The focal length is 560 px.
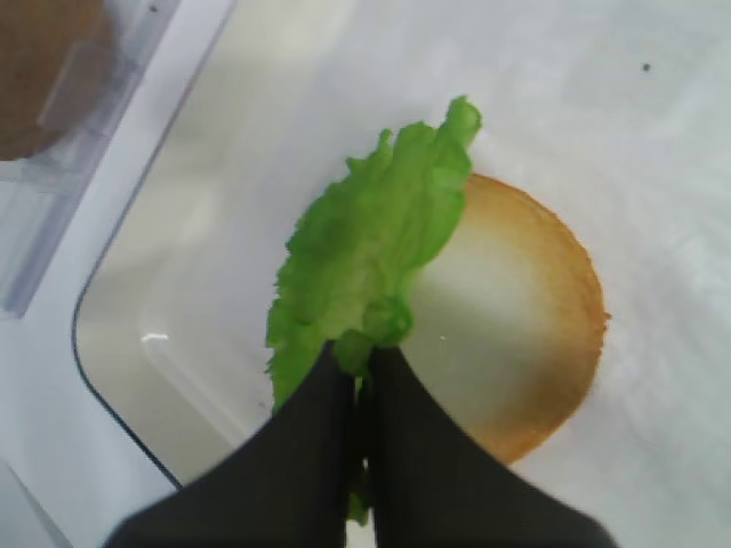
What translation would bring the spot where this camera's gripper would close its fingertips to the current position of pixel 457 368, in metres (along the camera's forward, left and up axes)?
(0.047, -0.027, -0.009)

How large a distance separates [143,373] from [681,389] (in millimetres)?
202

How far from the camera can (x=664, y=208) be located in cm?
16.3

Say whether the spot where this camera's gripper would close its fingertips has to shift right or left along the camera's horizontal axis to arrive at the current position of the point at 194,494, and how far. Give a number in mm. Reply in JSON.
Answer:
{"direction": "left", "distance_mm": 19}

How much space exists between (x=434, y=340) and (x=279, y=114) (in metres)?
0.106

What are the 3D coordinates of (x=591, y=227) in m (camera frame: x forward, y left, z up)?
(0.170, -0.067, 0.009)

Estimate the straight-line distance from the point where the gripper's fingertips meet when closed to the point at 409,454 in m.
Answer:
0.048

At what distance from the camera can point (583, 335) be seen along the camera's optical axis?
0.511ft

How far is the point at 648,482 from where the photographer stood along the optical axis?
165 millimetres

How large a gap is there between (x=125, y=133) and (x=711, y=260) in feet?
0.767

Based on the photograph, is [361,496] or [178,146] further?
[178,146]

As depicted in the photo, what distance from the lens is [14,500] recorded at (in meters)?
0.333

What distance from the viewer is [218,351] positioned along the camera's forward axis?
22.8 cm

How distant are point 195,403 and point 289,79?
0.449ft

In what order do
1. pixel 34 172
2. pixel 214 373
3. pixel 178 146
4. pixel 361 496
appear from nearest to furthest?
pixel 361 496, pixel 178 146, pixel 214 373, pixel 34 172

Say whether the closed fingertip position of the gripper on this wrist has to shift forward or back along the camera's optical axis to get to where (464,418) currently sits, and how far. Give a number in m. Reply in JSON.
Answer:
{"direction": "forward", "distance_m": 0.047}

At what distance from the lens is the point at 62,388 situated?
10.63 inches

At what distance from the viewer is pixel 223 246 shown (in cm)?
22.6

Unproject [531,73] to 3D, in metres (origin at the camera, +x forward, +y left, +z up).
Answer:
(0.177, -0.051, 0.058)

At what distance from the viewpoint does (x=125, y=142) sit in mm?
253

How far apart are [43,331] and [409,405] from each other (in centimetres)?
24.9

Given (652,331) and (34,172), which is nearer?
(652,331)

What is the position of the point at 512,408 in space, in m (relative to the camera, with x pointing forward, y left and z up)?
(0.163, -0.042, -0.044)

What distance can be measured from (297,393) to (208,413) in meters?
0.154

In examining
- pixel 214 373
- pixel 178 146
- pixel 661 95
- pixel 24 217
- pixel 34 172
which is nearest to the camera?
pixel 661 95

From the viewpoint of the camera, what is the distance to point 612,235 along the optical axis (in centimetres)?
16.8

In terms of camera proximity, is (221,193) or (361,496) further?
(221,193)
